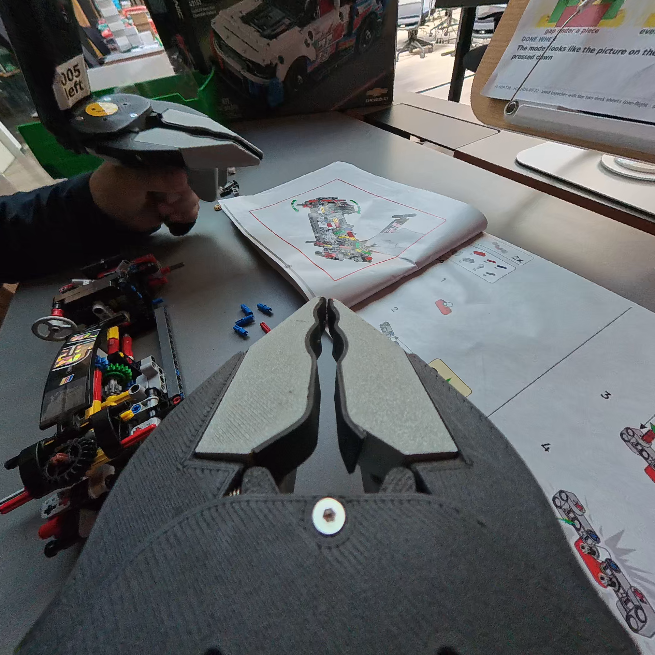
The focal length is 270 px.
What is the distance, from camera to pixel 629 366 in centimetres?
17.3

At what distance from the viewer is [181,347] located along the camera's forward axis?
0.762 ft

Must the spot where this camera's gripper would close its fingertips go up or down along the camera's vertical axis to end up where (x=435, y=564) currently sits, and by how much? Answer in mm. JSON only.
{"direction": "down", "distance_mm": 52}

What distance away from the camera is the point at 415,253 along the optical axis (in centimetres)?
25.2

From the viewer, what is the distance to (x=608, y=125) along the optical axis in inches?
8.76

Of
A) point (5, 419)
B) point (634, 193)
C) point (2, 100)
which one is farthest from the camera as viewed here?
point (2, 100)

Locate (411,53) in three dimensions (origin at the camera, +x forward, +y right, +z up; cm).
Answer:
(402.9, 122.8, 401.4)

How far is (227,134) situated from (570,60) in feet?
1.034

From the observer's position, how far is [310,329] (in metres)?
0.108

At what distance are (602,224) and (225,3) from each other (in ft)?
2.288

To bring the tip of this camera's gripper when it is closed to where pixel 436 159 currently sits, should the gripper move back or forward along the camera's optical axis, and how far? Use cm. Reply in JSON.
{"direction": "forward", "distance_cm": 24.2}

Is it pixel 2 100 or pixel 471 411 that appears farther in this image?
pixel 2 100

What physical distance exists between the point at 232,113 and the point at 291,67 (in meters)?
0.163

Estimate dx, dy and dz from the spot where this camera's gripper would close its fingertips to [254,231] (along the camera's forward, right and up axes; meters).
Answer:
(0.156, -0.082, 0.094)

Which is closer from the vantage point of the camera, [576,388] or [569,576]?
[569,576]

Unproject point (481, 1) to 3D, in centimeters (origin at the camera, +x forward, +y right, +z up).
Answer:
(106.1, 59.5, 125.7)

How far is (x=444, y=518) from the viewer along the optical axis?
5.0 centimetres

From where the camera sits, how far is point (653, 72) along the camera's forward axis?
211mm

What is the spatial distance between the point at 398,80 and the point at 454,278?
449.3 cm

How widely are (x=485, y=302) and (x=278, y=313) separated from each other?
0.560ft

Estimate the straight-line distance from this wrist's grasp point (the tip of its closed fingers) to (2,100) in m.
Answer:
5.843

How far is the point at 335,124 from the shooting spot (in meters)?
0.546

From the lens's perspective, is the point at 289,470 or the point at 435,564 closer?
the point at 435,564

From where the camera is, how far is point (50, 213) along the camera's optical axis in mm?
282

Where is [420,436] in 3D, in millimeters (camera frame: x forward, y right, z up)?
(68, 23, -27)

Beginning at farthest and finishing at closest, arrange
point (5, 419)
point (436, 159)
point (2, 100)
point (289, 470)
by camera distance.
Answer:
point (2, 100) → point (436, 159) → point (5, 419) → point (289, 470)

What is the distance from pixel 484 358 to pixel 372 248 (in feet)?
0.468
